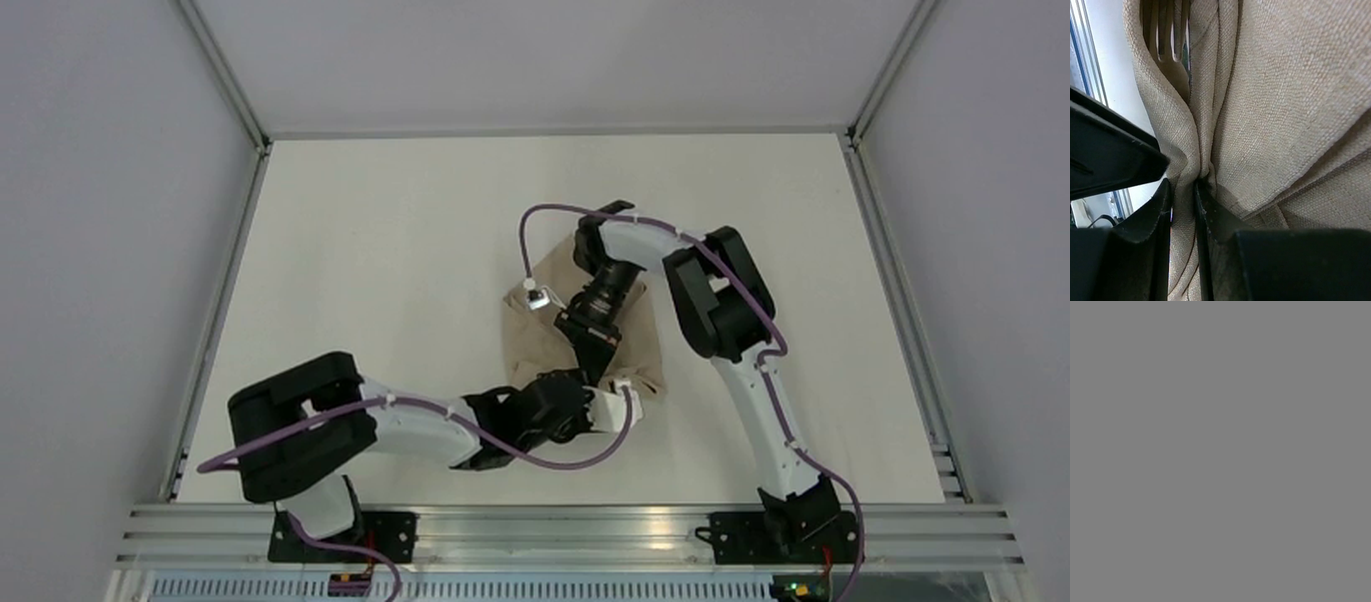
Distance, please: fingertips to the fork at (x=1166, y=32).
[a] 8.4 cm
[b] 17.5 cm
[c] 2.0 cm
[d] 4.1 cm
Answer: a
